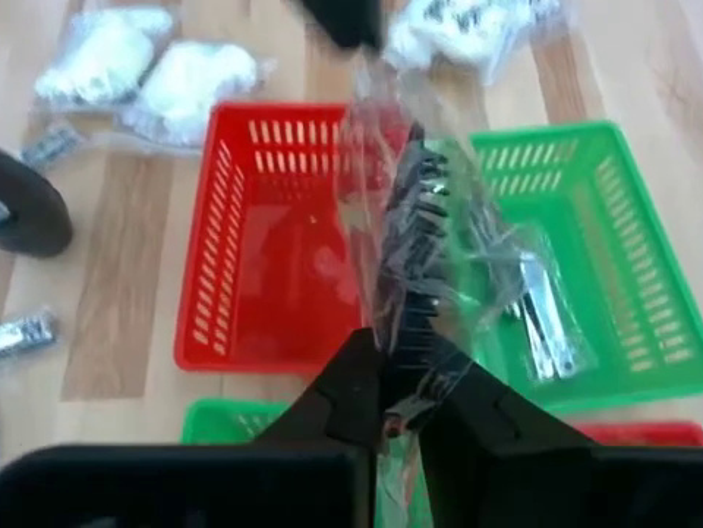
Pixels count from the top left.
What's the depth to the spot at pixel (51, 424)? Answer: 25.5 centimeters
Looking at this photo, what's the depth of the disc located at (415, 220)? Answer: 9.1 centimeters
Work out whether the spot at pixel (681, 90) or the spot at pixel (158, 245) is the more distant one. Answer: The spot at pixel (681, 90)
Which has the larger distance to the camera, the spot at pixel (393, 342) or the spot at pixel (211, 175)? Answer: The spot at pixel (211, 175)
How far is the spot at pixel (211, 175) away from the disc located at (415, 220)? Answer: 19.4 centimeters
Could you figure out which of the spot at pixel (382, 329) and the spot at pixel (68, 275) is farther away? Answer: The spot at pixel (68, 275)
